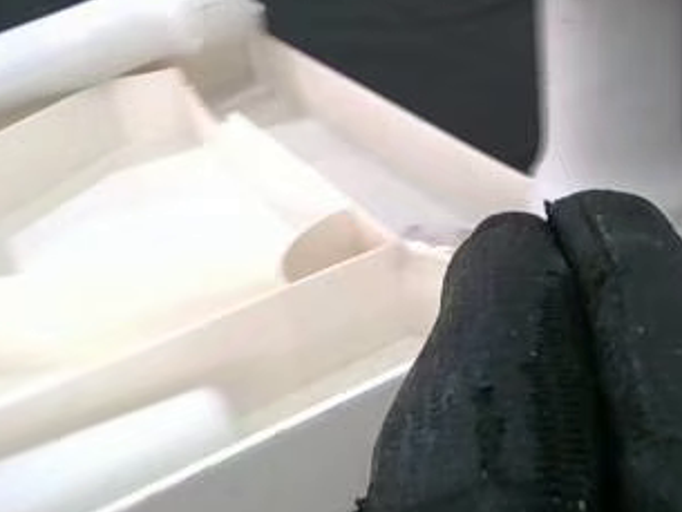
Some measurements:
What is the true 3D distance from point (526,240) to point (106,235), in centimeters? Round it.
28 cm
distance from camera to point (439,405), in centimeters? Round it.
7 cm
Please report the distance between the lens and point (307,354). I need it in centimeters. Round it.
24 cm
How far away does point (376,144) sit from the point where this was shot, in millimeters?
360 mm
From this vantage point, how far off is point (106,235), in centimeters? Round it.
34 cm
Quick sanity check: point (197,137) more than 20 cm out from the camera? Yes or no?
yes
